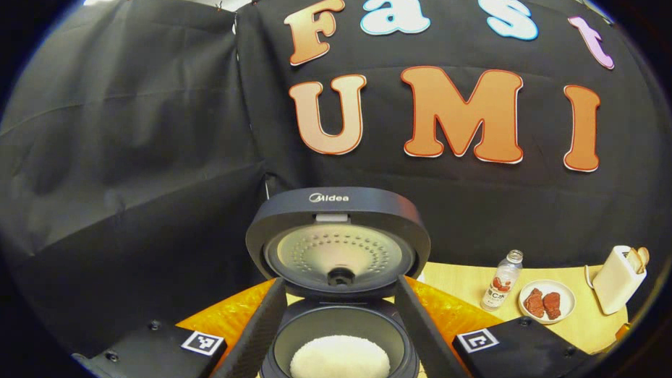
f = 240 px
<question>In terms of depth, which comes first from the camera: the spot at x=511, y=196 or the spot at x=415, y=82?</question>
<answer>The spot at x=511, y=196</answer>
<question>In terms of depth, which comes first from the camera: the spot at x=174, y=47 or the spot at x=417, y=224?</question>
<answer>The spot at x=417, y=224</answer>
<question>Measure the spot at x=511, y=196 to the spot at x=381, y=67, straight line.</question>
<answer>603 millimeters</answer>
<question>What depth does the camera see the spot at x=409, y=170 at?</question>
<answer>712 millimeters</answer>
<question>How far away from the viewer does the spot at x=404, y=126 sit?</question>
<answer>678 millimeters</answer>
